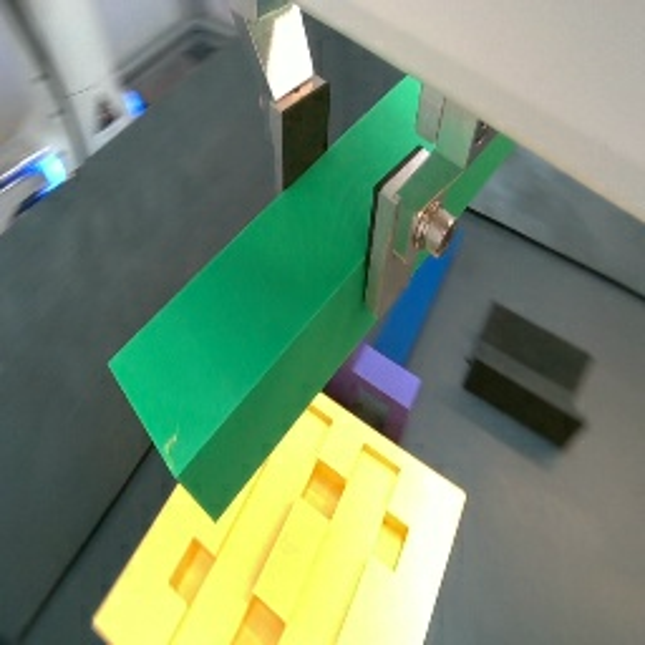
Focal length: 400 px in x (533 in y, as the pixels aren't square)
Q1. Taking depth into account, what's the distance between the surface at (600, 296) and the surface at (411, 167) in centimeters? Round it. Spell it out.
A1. Fifty-five centimetres.

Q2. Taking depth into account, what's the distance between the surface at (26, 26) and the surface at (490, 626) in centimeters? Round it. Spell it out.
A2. Sixty-seven centimetres.

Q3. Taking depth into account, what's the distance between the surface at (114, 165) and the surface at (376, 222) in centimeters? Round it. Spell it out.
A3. Thirty-nine centimetres.

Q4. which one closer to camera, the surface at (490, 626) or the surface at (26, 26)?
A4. The surface at (490, 626).

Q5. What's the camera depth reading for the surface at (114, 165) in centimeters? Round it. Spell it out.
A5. Forty-one centimetres.

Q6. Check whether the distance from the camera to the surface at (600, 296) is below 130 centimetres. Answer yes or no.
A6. Yes.

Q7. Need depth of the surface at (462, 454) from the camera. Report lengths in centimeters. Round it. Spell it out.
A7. Forty-three centimetres.

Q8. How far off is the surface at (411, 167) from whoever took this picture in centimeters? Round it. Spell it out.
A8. Twelve centimetres.

